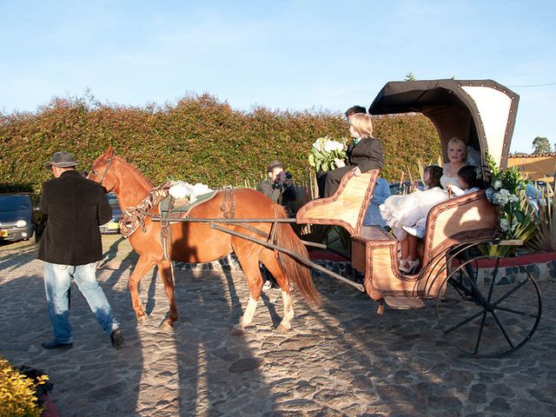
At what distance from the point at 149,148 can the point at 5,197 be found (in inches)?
175

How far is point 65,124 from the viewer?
14141 mm

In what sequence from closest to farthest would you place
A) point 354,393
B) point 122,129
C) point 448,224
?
point 354,393 < point 448,224 < point 122,129

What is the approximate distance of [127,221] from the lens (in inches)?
206

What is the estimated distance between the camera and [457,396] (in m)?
3.51

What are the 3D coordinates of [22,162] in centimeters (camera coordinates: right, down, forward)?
(-817, -148, 1402)

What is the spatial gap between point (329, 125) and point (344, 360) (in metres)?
12.2

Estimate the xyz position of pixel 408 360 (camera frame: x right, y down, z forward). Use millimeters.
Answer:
(1261, 1462, 4234)

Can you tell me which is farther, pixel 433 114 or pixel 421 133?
pixel 421 133

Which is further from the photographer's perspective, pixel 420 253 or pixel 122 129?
pixel 122 129

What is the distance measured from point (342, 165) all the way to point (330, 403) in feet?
9.59

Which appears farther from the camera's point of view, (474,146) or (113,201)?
(113,201)

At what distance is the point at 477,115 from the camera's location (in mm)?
4336

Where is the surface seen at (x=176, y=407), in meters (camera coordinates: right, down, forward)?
(-0.81, 1.58, 3.50)

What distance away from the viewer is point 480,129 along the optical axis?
4344 millimetres

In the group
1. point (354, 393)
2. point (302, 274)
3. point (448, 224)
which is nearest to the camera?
point (354, 393)

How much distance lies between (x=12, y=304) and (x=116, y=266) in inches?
115

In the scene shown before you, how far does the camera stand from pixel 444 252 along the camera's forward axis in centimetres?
428

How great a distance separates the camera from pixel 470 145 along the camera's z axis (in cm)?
570

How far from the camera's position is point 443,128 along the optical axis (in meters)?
6.01

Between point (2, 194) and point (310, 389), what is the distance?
43.2ft

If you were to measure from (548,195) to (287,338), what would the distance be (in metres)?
5.45

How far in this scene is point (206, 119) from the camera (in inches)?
575
